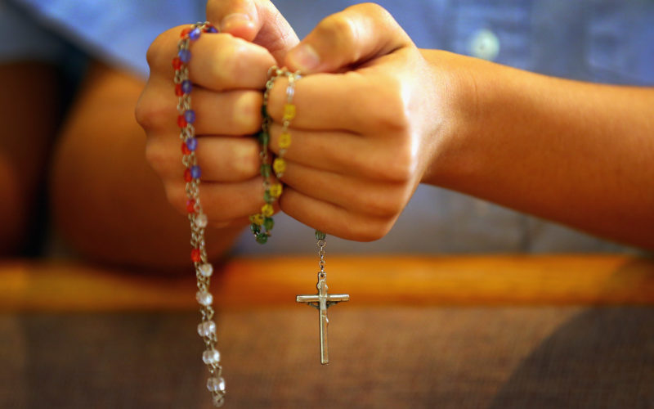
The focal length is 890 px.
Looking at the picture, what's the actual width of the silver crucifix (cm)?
2.3
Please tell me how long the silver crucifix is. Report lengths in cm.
3.7
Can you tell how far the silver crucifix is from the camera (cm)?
38.2
